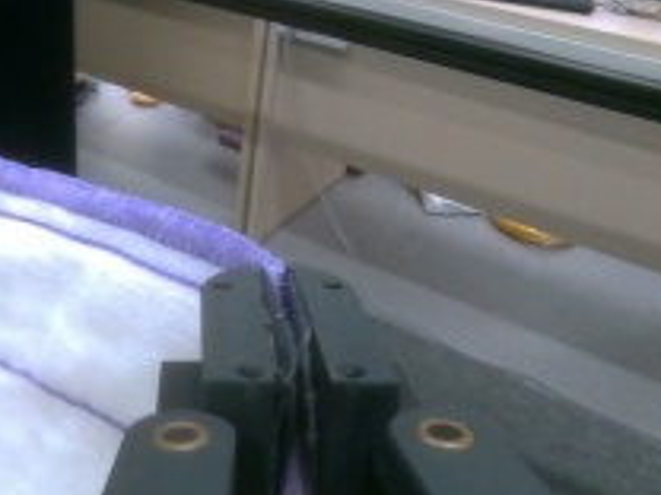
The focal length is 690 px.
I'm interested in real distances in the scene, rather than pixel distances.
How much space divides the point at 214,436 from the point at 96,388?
84mm

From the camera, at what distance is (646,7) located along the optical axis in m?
1.468

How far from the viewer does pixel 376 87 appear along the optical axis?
5.027 feet

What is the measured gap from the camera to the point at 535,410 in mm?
1525

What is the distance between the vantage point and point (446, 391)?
1.523 metres

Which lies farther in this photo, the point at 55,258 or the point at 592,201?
the point at 592,201

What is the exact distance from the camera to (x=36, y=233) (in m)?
0.140

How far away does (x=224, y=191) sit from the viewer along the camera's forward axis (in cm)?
207.7

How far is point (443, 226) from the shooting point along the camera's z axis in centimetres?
211.4

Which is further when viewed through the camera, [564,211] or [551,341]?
[551,341]

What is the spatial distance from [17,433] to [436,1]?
4.393 feet

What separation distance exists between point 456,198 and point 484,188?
0.220 ft

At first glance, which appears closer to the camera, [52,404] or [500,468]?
[500,468]

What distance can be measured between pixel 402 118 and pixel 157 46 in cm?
65.6

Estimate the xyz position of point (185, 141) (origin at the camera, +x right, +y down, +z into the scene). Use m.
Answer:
(-0.495, -0.363, 2.325)

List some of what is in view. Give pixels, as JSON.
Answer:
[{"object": "light desk", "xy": [551, 99]}]

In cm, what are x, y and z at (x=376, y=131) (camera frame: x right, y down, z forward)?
(9.4, -25.5, 158.3)

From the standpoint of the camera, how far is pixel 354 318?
89mm
